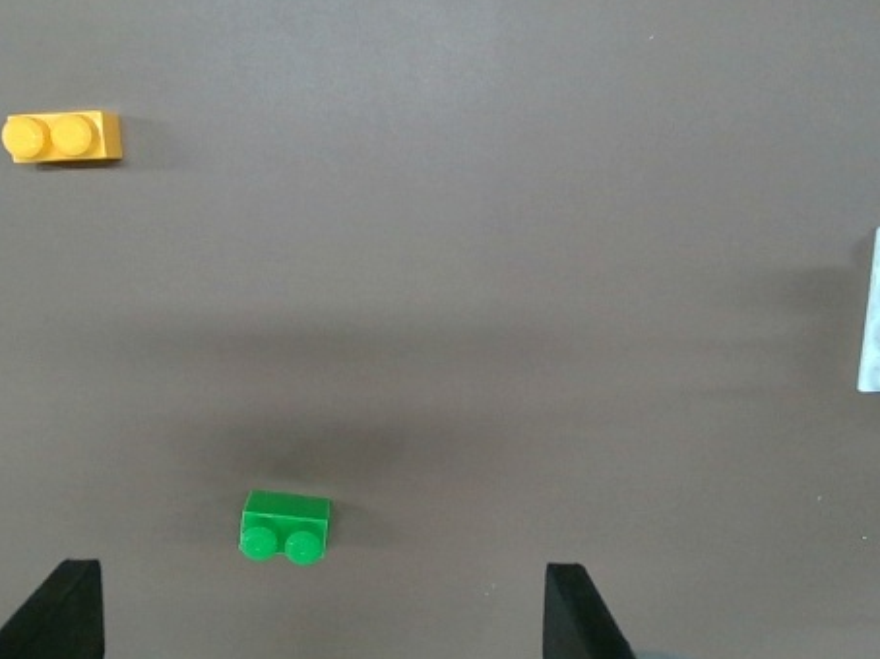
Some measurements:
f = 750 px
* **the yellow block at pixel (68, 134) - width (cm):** 3.0
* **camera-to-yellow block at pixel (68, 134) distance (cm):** 48.4
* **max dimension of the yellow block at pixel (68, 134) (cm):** 7.2
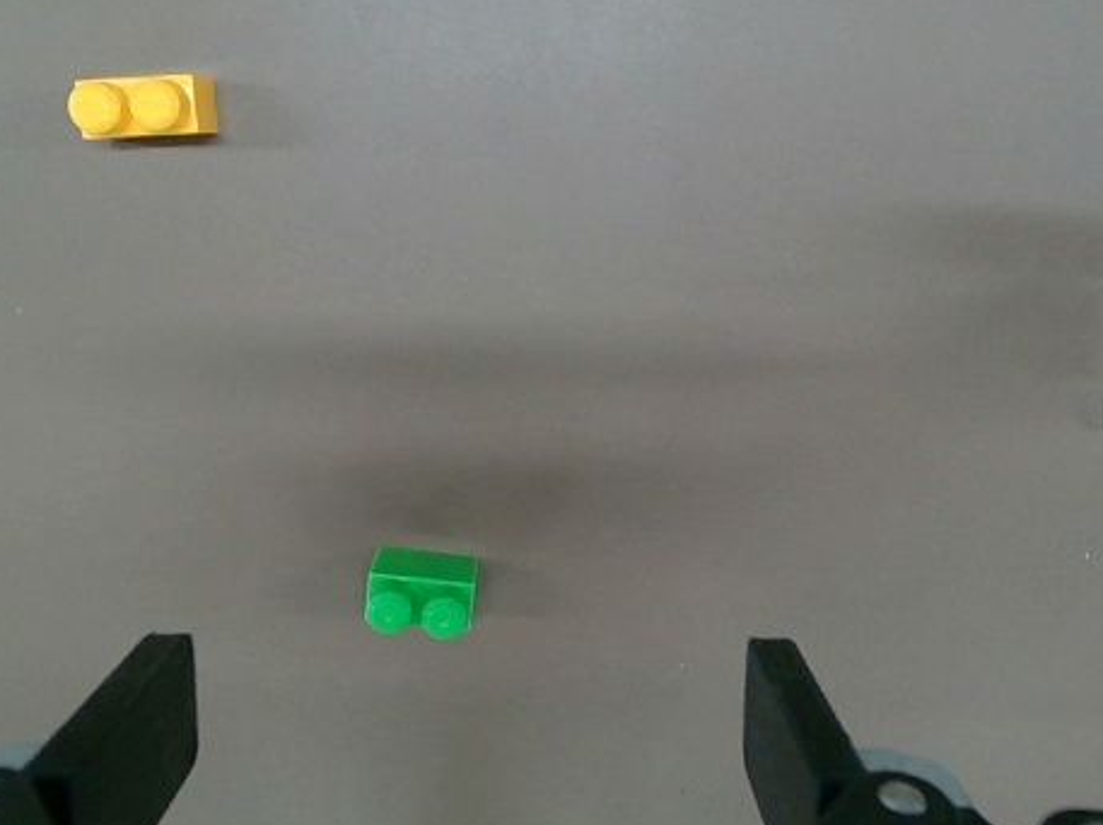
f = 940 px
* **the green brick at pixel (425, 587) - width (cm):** 4.5
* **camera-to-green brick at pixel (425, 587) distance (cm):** 55.4
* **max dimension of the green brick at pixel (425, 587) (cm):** 6.4
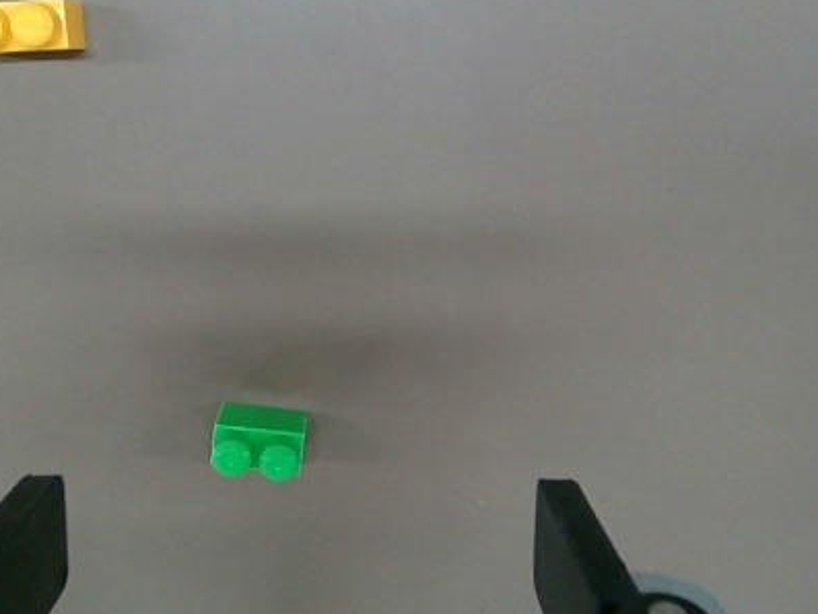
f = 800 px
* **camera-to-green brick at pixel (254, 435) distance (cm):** 55.4
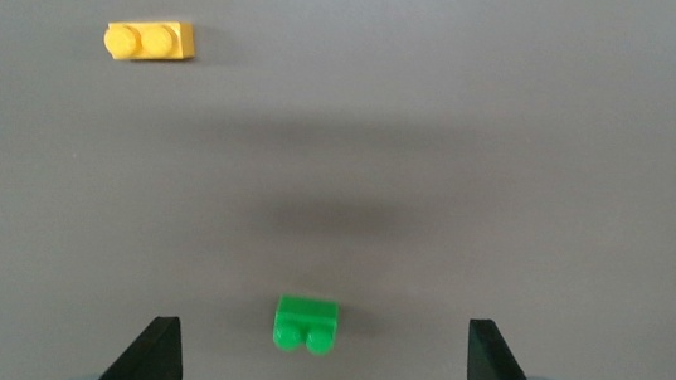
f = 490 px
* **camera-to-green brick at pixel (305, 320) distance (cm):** 50.2
